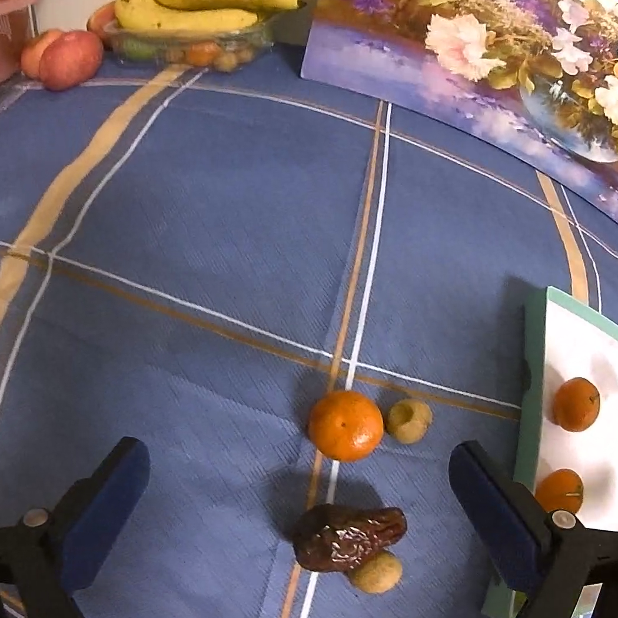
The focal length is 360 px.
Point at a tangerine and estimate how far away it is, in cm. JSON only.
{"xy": [347, 425], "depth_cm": 16.1}
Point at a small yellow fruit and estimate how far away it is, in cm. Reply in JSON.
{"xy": [379, 572], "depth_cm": 14.1}
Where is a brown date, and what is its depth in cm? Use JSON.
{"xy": [334, 537], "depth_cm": 13.3}
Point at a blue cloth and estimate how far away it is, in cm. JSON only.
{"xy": [200, 290], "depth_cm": 20.2}
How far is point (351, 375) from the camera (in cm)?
19.8
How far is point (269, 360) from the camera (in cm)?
19.4
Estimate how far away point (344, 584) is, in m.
0.154
